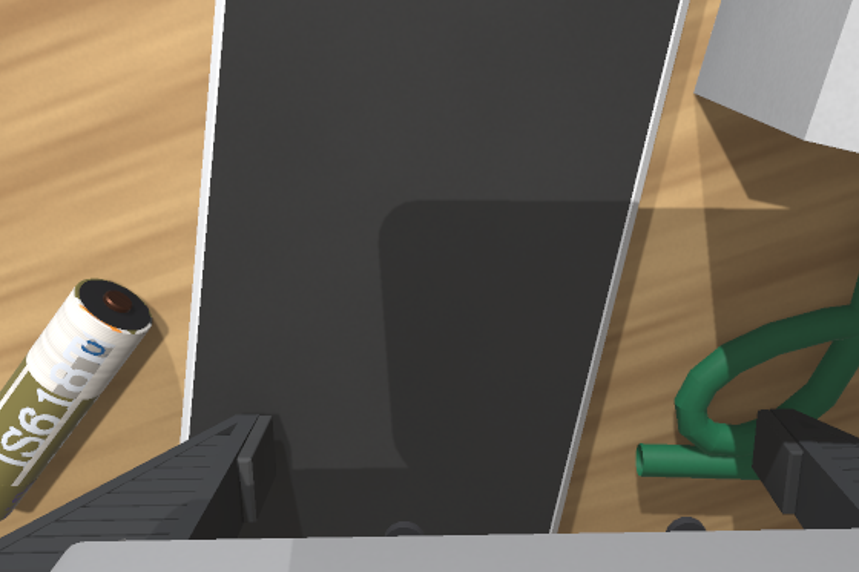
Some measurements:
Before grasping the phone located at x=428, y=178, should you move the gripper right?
no
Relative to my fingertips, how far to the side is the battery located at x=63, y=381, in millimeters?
left by 79 millimeters
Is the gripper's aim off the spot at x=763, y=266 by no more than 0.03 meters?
no
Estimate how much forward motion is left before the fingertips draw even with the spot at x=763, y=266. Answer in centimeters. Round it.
1 centimeter
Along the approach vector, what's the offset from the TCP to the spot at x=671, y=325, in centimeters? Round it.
1 centimeter
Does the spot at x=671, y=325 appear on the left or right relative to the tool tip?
right
